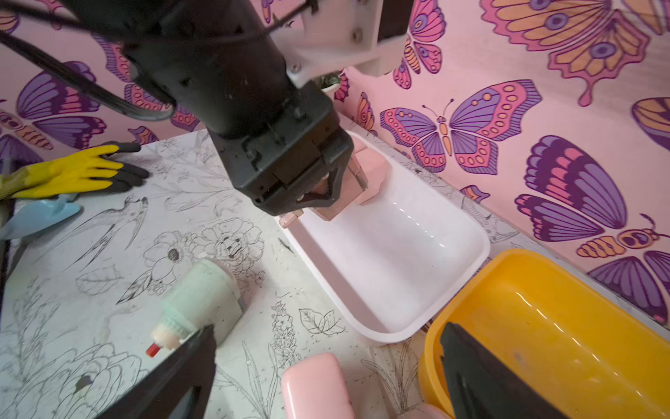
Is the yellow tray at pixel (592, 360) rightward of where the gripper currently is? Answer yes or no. yes
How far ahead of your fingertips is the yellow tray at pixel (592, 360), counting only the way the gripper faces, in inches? Looks like 4.9 in.
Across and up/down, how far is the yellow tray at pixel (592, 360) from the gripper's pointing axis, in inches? Move the gripper 13.0 in right and 8.2 in down.
